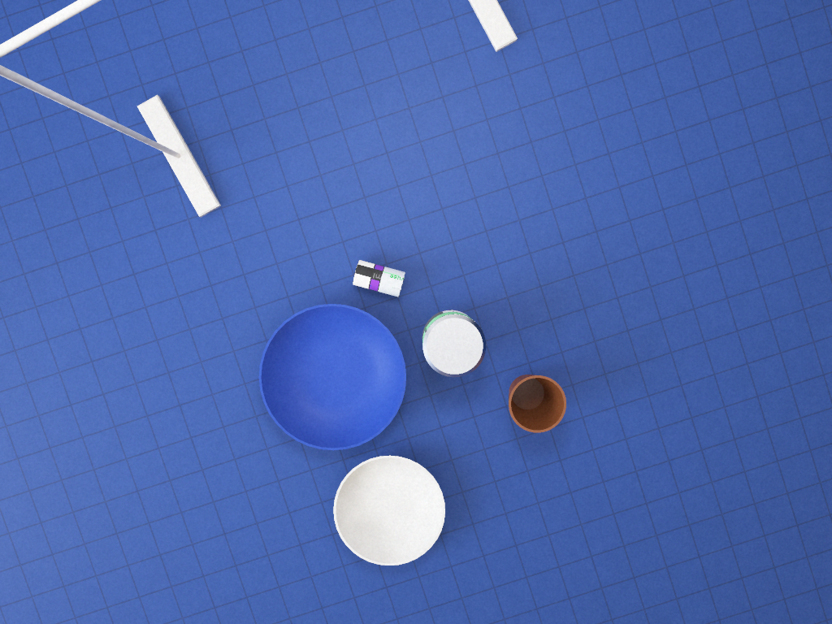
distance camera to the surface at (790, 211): 39.2 inches.
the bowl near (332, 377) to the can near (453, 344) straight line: 7.6 inches.
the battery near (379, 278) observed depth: 38.1 inches.
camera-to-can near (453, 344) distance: 35.3 inches.
